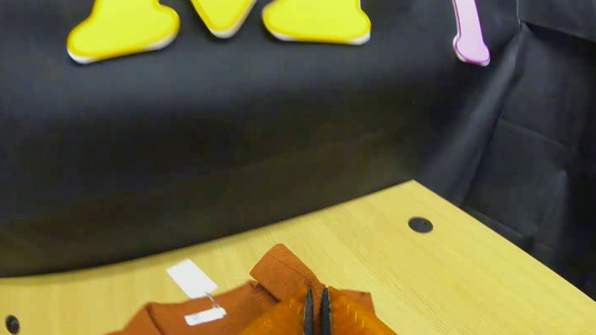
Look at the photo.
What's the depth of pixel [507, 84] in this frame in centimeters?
55.5
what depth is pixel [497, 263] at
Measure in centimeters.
36.5
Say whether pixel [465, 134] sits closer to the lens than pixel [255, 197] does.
No.
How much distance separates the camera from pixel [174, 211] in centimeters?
34.2
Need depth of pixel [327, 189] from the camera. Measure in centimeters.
47.5
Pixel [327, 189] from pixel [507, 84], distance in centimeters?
63.1
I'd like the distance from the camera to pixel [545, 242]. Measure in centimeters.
52.9
